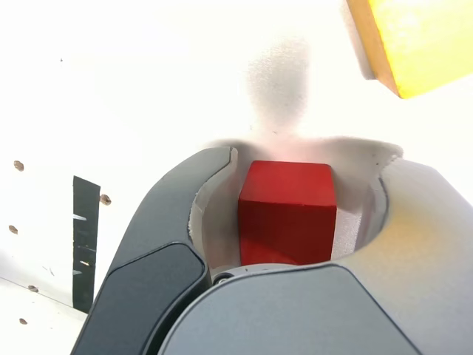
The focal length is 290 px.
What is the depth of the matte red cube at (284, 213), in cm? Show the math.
Actual size ≈ 3.9 cm
Edge pixels: (238, 213), (336, 213)
Size in pixels = 336 − 238 = 98 px
Distance from the camera = focal length × actual size / size in pixels = 290 × 3.9 / 98 = 11.5 cm
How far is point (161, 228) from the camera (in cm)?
8.0
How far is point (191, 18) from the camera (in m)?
0.130
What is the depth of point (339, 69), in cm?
12.7
